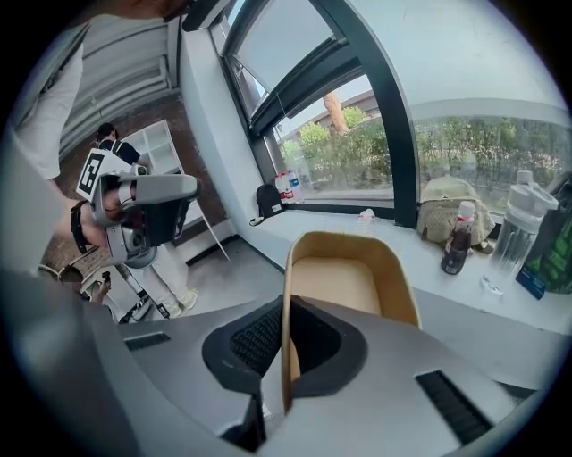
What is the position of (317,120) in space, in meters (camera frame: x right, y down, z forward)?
(0.151, -0.556, 0.577)

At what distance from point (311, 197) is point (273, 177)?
37.8 centimetres

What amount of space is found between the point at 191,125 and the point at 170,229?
2.087m

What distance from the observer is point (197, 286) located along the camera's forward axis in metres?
1.168

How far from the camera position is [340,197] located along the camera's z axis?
730 millimetres

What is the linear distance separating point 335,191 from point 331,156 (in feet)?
0.639

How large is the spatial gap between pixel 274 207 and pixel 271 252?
33.4cm

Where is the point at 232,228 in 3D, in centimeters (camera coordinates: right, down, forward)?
(-83.4, 1.0, 194.4)

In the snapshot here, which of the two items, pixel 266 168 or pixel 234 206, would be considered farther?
pixel 234 206

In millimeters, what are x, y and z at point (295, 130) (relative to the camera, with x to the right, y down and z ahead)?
(43, -604, 729)

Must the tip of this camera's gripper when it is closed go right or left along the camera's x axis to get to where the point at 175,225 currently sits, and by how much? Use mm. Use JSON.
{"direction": "left", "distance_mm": 150}

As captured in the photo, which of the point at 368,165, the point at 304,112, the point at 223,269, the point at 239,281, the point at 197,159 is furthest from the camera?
the point at 197,159

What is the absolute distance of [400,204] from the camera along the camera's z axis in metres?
0.375

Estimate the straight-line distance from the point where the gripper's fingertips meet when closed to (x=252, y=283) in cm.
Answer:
101.6

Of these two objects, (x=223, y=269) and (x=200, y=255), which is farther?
(x=200, y=255)

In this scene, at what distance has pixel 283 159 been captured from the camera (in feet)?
3.113

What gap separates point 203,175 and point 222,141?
3.714 feet

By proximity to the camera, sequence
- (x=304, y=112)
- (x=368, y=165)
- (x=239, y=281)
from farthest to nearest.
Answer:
(x=239, y=281) > (x=304, y=112) > (x=368, y=165)

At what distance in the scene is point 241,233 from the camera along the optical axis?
159.9 centimetres

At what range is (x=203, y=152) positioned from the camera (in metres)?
1.342

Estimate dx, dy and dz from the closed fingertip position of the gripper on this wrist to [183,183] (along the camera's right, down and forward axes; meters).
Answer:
(-0.112, -0.104, 0.020)

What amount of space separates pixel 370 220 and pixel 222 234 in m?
1.946

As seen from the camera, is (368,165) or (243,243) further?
(243,243)

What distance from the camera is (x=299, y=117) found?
644 millimetres

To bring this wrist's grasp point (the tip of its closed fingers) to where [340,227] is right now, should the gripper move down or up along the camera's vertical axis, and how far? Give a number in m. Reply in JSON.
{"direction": "up", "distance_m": 0.058}

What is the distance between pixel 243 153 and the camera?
927 millimetres

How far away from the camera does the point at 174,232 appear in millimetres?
160
